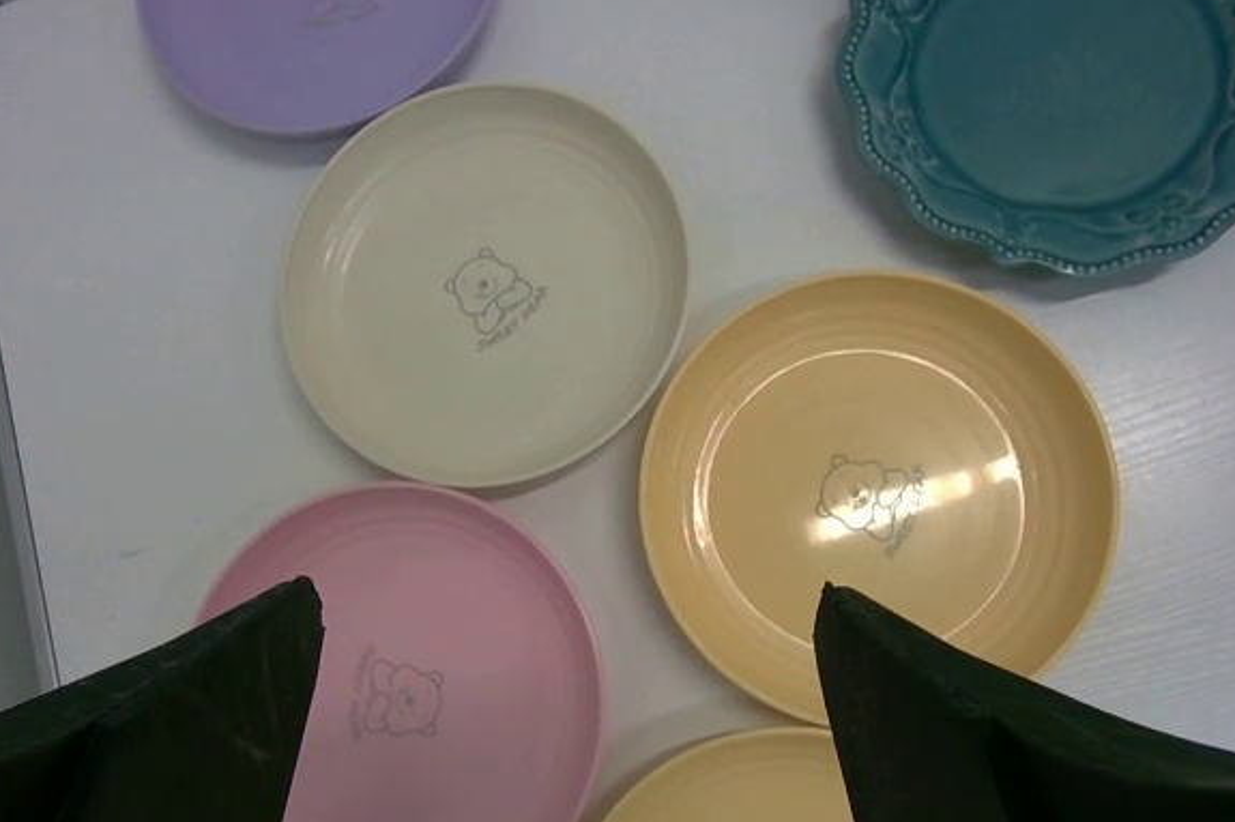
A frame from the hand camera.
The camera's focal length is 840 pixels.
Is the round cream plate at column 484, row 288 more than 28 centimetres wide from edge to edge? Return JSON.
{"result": false}
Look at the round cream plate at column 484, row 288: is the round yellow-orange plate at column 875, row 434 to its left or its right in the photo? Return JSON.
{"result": "right"}
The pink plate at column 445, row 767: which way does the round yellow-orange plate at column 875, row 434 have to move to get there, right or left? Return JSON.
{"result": "left"}
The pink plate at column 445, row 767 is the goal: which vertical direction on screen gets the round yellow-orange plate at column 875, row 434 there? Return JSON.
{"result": "down"}
